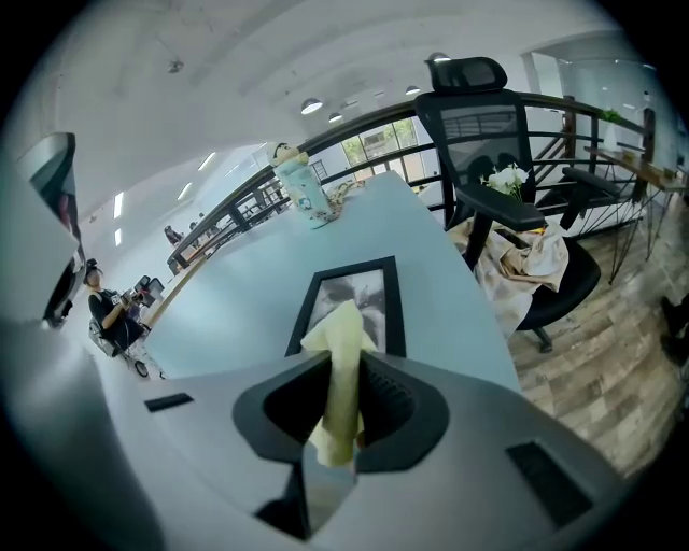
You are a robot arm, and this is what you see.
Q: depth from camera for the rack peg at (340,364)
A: There isn't a rack peg in this view.
Q: Give a pixel on any cloth, and its distance along the optical axis in metres.
A: (341,367), 0.088 meters
